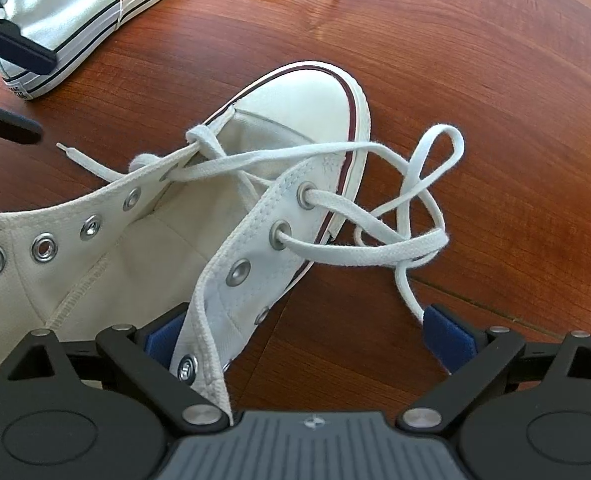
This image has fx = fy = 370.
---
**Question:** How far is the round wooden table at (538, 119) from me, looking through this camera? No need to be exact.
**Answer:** 214 millimetres

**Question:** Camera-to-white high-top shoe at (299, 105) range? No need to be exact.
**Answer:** 166 millimetres

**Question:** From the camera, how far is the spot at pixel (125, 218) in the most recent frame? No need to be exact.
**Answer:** 128 millimetres

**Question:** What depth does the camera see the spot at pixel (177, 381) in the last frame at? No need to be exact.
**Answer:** 69 millimetres

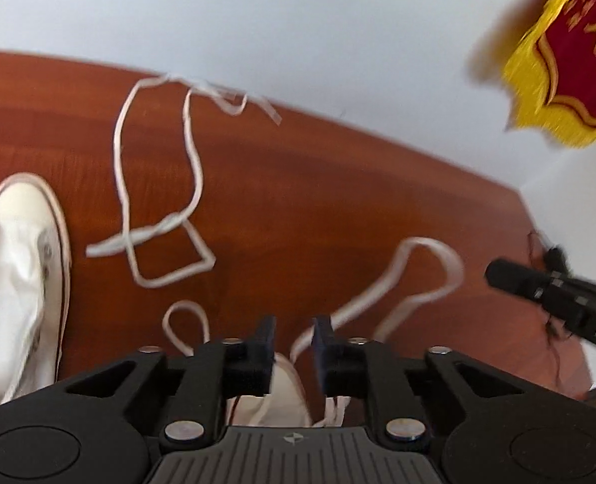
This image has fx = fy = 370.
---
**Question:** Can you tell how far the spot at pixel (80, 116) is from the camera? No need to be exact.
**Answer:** 365 millimetres

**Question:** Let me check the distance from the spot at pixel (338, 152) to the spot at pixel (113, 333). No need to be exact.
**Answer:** 451 millimetres

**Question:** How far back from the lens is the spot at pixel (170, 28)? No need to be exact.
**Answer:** 414 millimetres

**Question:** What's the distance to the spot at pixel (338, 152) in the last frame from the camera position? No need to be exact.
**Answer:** 608 millimetres

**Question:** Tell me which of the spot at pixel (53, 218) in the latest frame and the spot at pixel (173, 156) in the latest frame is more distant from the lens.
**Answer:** The spot at pixel (173, 156) in the latest frame

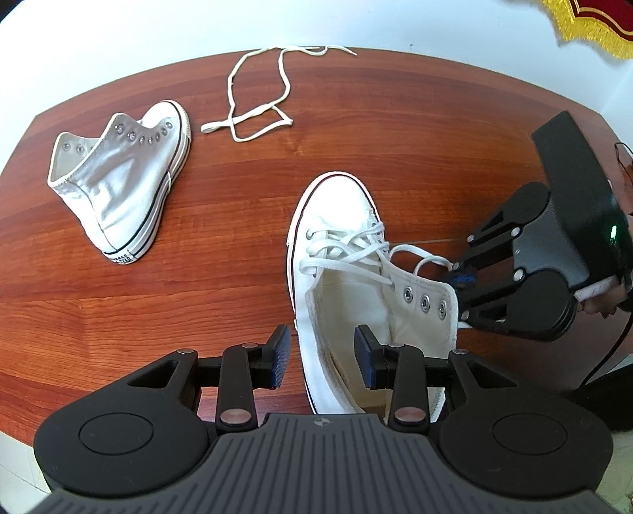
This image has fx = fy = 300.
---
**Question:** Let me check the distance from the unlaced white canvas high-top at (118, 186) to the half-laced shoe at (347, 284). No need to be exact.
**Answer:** 233 millimetres

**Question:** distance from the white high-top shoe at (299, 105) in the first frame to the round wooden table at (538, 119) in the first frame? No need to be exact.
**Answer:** 179 millimetres

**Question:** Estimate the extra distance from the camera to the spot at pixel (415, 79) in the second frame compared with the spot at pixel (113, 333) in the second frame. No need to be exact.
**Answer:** 313 millimetres

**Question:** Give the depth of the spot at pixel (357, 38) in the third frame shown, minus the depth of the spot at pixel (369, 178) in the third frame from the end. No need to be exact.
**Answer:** 292 millimetres

